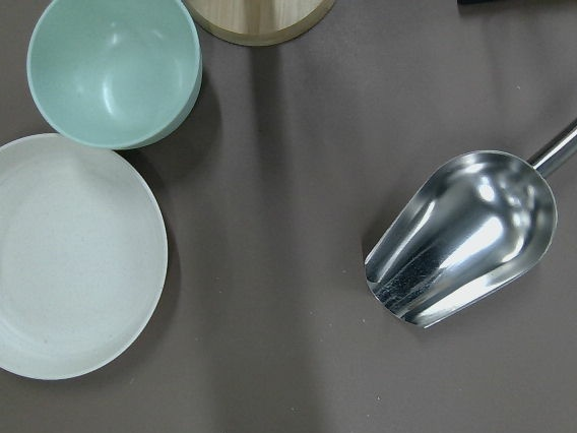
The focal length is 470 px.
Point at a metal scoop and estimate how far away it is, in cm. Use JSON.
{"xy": [461, 239], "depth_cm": 34.9}
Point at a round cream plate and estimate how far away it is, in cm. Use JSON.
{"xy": [66, 255], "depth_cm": 40.3}
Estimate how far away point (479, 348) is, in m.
0.372
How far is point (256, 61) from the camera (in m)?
0.396
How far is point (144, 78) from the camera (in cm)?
39.6
